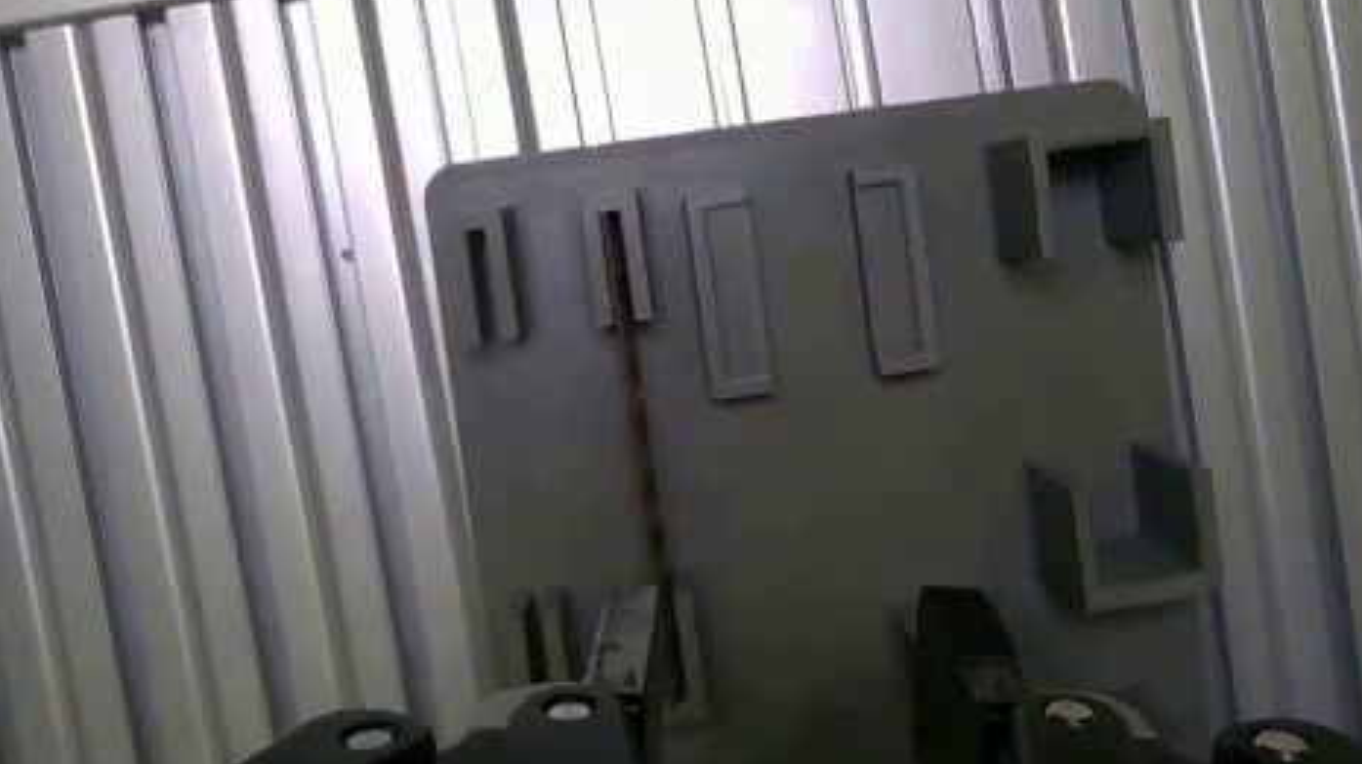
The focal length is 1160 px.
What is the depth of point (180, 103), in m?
0.331
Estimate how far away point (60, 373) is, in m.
0.327
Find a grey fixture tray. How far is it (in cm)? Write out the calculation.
Position in the image: (900, 308)
Endpoints: (476, 534), (1176, 441)
Size in the image = sqrt((1176 - 476)^2 + (534 - 441)^2) = 706 px
Physical size ≈ 20.5 cm
Distance from the camera = focal length * physical size / size in the image = 1160 * 20.5 / 706 = 33.7 cm
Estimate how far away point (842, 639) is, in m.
0.336
